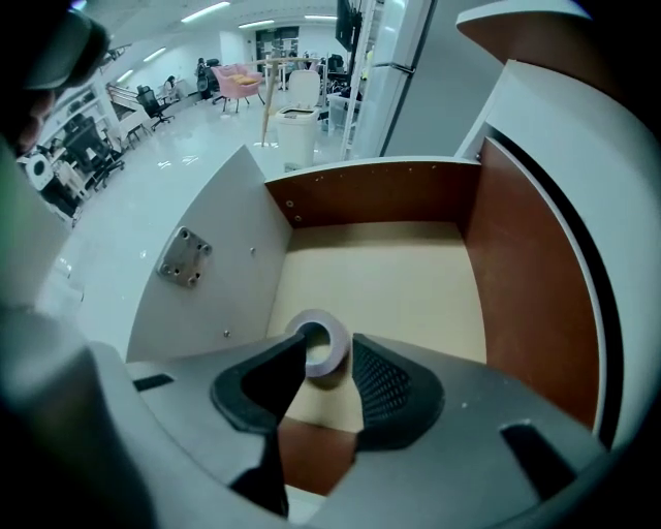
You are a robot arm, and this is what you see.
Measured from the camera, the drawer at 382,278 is 19 cm away.
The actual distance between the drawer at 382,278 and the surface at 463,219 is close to 14 cm.
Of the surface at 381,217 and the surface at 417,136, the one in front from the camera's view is the surface at 381,217.
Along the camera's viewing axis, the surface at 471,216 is 15 cm out.
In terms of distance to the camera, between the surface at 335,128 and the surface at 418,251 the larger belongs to the surface at 335,128.
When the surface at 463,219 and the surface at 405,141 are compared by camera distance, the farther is the surface at 405,141.
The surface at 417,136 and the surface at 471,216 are 33 cm apart.
